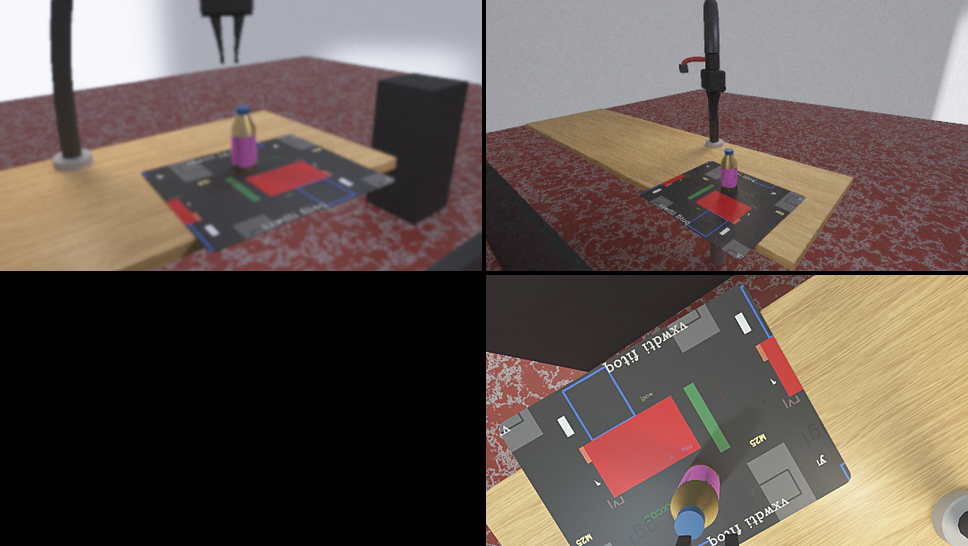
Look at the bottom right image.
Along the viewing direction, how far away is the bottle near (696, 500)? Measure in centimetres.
About 27.7 centimetres
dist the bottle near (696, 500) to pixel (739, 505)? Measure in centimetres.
About 14.4 centimetres
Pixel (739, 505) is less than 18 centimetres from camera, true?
Nope
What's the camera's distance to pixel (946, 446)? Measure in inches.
About 15.8 inches
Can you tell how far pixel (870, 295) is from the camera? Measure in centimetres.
About 39.0 centimetres
